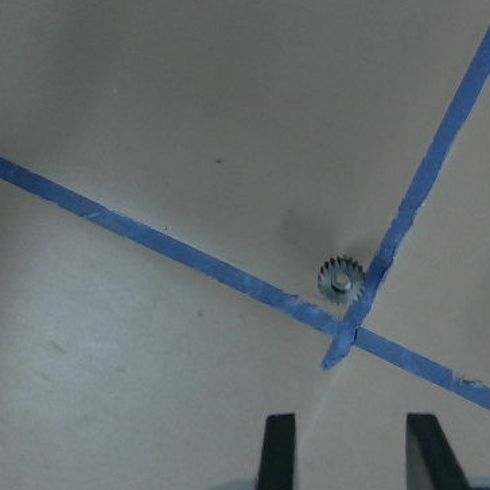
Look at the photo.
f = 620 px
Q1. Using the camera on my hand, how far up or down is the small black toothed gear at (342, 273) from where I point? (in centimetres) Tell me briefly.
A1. Estimate: 2.2 cm up.

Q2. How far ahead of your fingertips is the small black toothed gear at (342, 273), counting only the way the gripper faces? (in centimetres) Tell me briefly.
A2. Approx. 14.7 cm.

